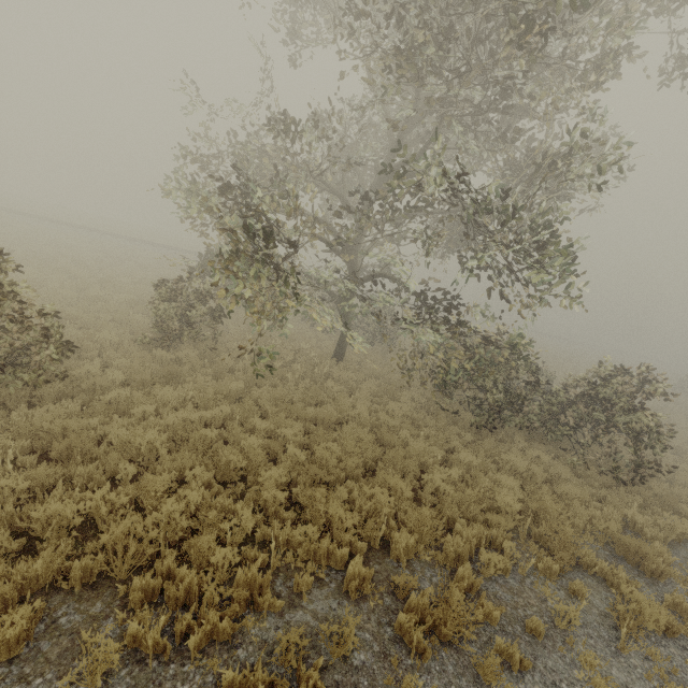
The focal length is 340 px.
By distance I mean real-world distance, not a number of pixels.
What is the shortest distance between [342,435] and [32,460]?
6.03 m

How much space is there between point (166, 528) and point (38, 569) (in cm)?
145

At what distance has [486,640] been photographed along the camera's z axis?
4.84 meters

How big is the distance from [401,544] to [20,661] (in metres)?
4.82

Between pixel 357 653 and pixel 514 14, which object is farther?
pixel 514 14

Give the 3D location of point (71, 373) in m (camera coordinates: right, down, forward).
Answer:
(-6.50, 0.70, 8.20)

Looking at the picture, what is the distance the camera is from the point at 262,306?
8.00m

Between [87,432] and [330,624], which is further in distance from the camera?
[87,432]

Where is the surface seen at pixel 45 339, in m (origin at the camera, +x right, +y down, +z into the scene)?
(-6.08, -0.10, 7.01)

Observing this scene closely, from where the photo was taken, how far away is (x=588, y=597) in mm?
6074

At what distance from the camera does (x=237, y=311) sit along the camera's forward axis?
1842cm

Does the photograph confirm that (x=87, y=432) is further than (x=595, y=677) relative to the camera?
Yes

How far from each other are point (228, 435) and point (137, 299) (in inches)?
442

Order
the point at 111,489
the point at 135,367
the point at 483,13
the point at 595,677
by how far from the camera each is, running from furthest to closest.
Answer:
the point at 135,367 → the point at 111,489 → the point at 483,13 → the point at 595,677

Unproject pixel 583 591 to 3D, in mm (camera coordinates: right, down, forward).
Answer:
(4128, 4277, 5938)

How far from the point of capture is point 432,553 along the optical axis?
241 inches

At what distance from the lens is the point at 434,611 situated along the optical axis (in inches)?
184

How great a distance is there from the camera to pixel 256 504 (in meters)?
6.36

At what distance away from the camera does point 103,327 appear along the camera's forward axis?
36.0ft

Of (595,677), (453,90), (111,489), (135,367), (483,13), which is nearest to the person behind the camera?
(595,677)
